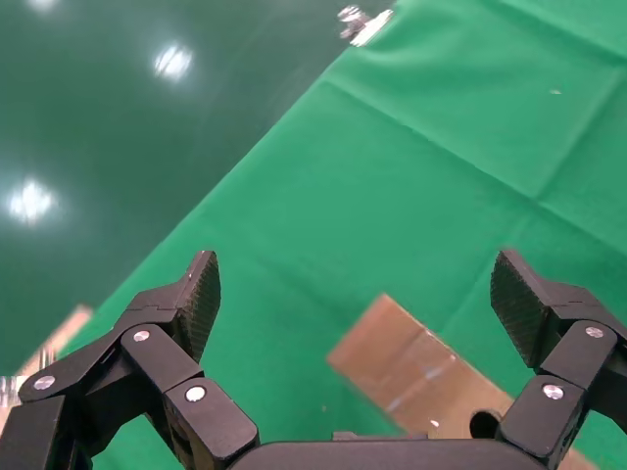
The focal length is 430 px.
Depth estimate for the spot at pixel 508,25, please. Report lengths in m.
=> 0.584 m
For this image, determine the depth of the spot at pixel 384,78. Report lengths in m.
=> 0.566 m
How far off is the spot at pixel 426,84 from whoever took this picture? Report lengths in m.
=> 0.561 m
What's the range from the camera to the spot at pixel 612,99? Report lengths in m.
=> 0.538 m
